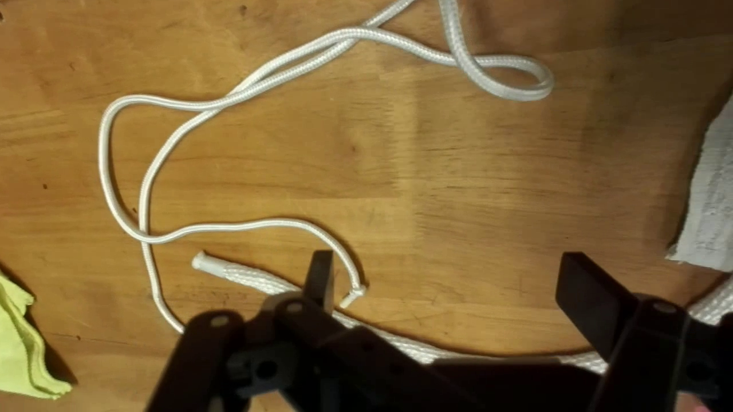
Measured from the camera, pixel column 282, row 366 is 114 mm away.
Of pixel column 118, row 197 and pixel column 442, row 281, the one nearer the lens is pixel column 442, row 281.
Relative to the camera, pixel column 290, row 44 sits at a depth of 249 mm.
Of pixel column 103, row 27 and pixel column 626, row 205, the one nearer the lens is pixel column 626, row 205.
